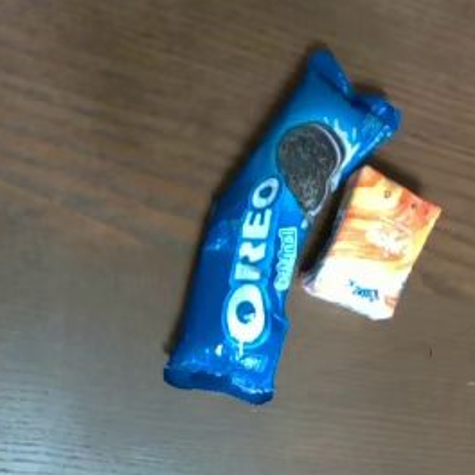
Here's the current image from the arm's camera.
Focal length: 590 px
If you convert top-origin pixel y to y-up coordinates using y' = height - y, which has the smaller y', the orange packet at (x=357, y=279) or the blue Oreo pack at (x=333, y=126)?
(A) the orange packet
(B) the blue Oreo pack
(A) the orange packet
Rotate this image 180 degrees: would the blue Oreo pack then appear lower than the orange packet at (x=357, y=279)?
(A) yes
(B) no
(A) yes
